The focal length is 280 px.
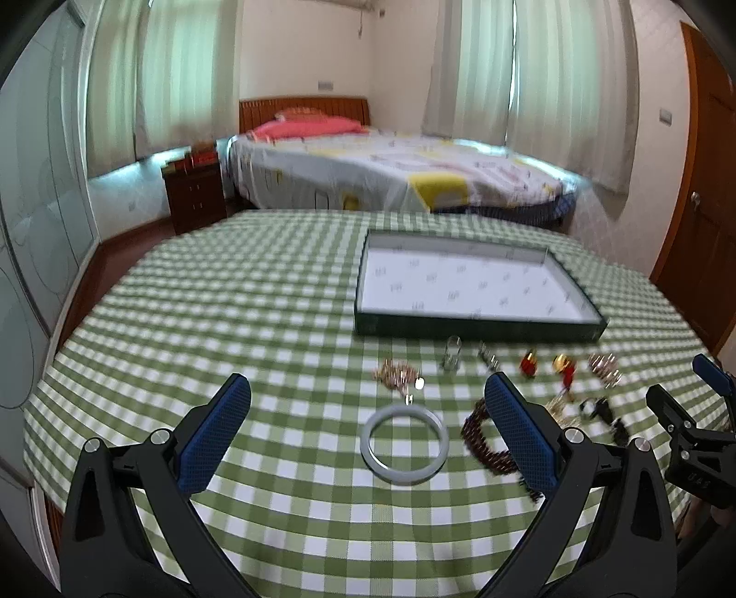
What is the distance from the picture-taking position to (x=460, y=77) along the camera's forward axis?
1535 mm

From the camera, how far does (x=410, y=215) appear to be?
636 millimetres

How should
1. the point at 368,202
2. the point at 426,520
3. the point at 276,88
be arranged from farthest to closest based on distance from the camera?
1. the point at 276,88
2. the point at 368,202
3. the point at 426,520

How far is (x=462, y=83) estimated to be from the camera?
1547mm

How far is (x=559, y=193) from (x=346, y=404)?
1618 mm

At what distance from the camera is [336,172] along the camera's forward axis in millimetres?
842

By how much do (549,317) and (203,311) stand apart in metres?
0.458

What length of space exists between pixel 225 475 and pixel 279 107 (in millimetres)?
2675

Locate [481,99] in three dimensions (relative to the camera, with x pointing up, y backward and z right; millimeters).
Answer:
(1380, -1514, 789)

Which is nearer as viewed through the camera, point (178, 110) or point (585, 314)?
point (585, 314)

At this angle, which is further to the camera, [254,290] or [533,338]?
[254,290]

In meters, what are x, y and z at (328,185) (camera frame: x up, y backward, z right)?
(0.369, -0.885, -0.135)

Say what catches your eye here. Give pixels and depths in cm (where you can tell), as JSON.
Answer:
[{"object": "pale bangle", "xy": [404, 444]}, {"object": "empty tray", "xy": [479, 332], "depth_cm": 28.5}, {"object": "bench", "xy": [230, 285], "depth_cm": 36.7}, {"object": "dark bead bracelet", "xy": [488, 442]}]

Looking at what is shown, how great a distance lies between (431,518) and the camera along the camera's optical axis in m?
0.148

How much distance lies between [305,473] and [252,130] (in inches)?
99.84

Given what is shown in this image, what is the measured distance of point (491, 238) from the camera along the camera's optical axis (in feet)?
1.683

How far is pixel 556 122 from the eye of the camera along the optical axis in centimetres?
118.5

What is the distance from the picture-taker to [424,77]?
1.886 meters
